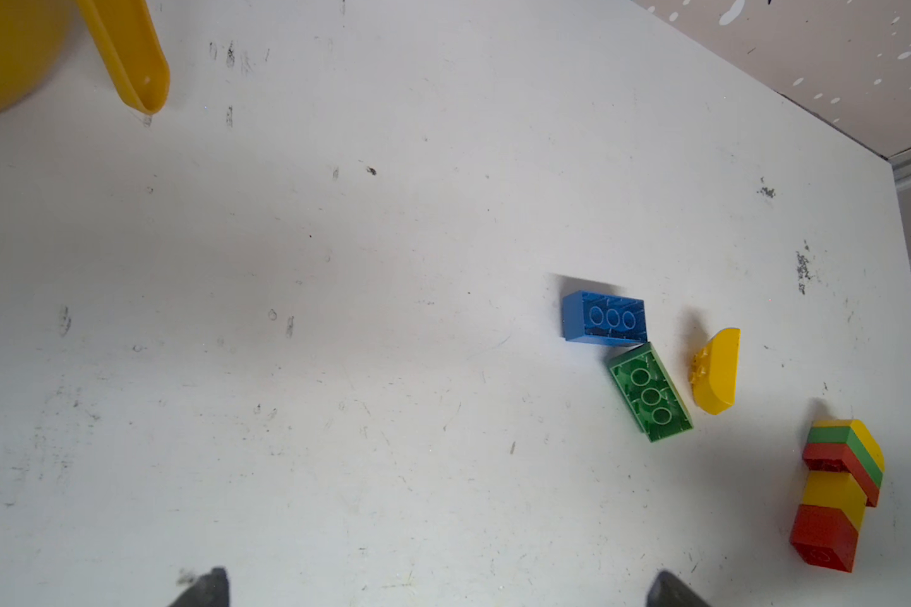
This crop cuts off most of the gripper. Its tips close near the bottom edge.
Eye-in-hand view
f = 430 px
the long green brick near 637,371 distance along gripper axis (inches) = 9
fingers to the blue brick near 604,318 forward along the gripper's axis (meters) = 0.22
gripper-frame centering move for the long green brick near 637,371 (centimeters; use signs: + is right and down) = [15, 7]
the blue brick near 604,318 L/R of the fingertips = right
